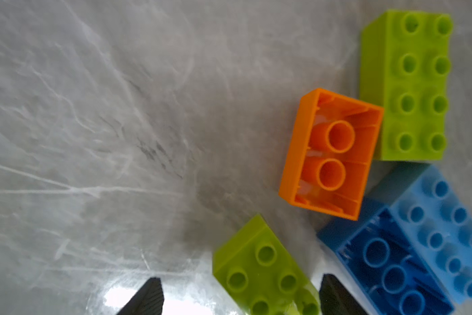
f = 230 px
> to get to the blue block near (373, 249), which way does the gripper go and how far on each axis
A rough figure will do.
right by 7 centimeters, up by 0 centimeters and forward by 2 centimeters
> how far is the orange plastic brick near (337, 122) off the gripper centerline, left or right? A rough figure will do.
right by 4 centimeters
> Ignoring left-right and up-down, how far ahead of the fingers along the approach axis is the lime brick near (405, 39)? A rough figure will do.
5 centimeters
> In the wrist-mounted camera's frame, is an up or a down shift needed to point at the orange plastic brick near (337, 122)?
up
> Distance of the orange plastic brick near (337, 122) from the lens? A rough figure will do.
10 centimeters
